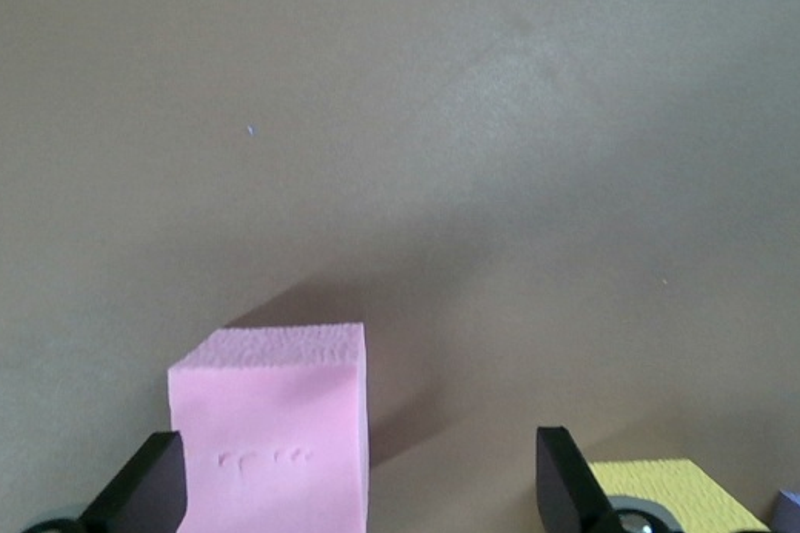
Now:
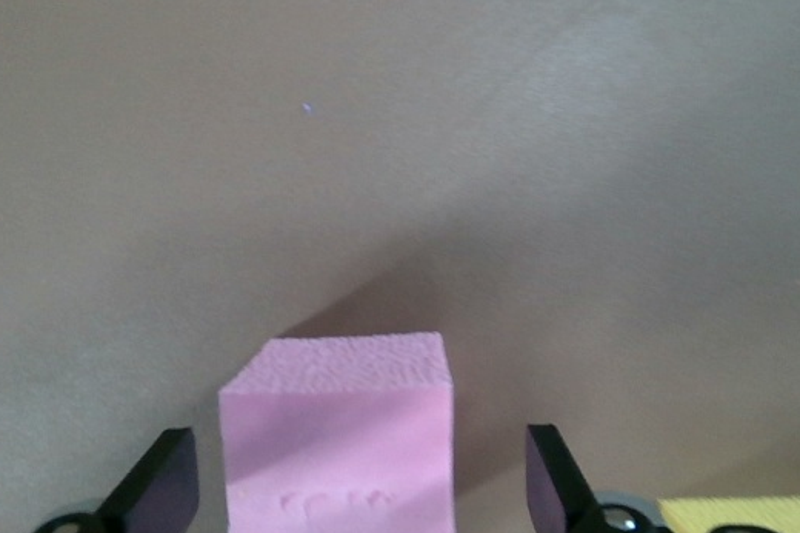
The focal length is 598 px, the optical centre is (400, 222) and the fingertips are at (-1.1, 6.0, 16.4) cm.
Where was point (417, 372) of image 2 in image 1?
[334, 353]
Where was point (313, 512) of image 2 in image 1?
[245, 468]
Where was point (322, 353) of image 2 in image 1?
[259, 340]
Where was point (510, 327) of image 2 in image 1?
[423, 318]
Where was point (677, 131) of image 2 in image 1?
[564, 154]
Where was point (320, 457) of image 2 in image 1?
[252, 422]
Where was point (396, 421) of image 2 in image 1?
[314, 392]
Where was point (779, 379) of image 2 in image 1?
[647, 362]
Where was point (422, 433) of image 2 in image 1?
[336, 402]
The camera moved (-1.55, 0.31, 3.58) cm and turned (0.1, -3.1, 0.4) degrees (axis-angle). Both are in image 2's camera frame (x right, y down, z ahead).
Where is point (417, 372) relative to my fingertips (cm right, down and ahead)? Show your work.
In image 1: (334, 353)
Lens distortion: small
Corrected for the turn = (334, 353) rotated by (-0.1, 3.1, -0.4) degrees = (367, 354)
Disparity in x = 367 - 417 = -50 px
Pixels from centre = 367 - 400 = -33 px
Depth = (focal length * move right - pixels from centre * move ahead) / disparity = (598 * (-1.55) - (-33) * 3.58) / (-50) = (-926.9 - (-118.14)) / (-50) = -808.76 / (-50) = 16.2 cm
Right of the camera = (x - centre x) * depth / focal length = (417 - 400) * 16.2 / 598 = 0.5 cm
Down from the camera = (y - centre y) * depth / focal length = (372 - 222) * 16.2 / 598 = 4.1 cm
Offset = (right, down, depth) - fingertips = (0.5, 4.1, 16.2) - (-1.1, 6.0, 16.4) = (1.6, -1.9, -0.2) cm
Would the fingertips close on that exact spot? no
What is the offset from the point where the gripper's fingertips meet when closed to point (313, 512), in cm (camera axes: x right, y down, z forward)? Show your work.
In image 1: (245, 468)
Lens distortion: small
Corrected for the turn = (245, 468) rotated by (-0.1, 3.1, -0.4) degrees = (281, 467)
Disparity in y = 467 - 512 = -45 px
Pixels from centre = 467 - 222 = 245 px
Depth = (focal length * move down - pixels from centre * move ahead) / disparity = (598 * 0.31 - 245 * 3.58) / (-45) = (185.38 - 877.1) / (-45) = -691.72 / (-45) = 15.4 cm
Right of the camera = (x - centre x) * depth / focal length = (313 - 400) * 15.4 / 598 = -2.2 cm
Down from the camera = (y - centre y) * depth / focal length = (512 - 222) * 15.4 / 598 = 7.5 cm
Offset = (right, down, depth) - fingertips = (-2.2, 7.5, 15.4) - (-1.1, 6.0, 16.4) = (-1.1, 1.5, -1.0) cm
Would the fingertips close on that exact spot? maybe
